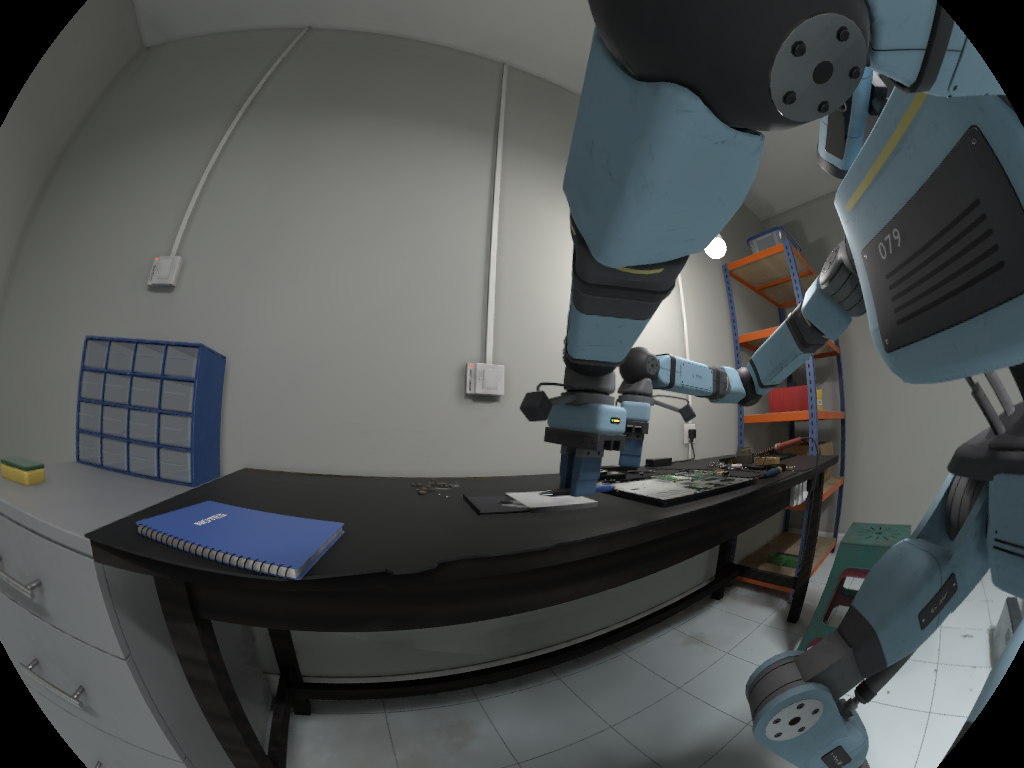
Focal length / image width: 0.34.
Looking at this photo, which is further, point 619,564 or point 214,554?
point 619,564

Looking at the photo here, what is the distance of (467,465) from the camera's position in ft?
3.044

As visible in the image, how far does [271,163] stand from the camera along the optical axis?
74.0cm

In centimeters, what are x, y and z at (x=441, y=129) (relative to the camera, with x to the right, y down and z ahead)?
(-25.7, -92.7, 100.1)

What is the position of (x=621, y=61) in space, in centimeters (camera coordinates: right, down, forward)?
(4.0, -11.8, 8.3)

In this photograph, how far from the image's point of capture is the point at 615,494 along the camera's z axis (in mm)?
646

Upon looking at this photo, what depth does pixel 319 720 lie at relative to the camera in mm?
524

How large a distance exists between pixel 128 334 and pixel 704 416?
7.106 feet

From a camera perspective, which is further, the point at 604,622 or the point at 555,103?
the point at 555,103

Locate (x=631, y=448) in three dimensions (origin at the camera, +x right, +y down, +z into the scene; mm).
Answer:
(211, 114, 578)

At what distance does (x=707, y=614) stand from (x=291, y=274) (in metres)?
2.064

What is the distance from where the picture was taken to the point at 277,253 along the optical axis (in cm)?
75.1

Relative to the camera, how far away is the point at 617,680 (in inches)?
32.66

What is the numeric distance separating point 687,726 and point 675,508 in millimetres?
798

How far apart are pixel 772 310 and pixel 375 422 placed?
8.441ft

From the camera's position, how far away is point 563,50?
1080mm

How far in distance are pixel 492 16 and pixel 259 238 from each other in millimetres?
1369

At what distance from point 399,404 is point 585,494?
1.985 feet

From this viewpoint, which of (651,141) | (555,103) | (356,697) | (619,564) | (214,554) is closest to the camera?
(651,141)

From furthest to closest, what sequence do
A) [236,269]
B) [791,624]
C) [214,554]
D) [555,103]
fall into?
[555,103] → [791,624] → [236,269] → [214,554]

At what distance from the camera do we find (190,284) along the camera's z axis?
2.063 ft

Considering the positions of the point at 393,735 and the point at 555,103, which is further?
the point at 555,103

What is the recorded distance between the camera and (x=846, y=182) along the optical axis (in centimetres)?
26.6
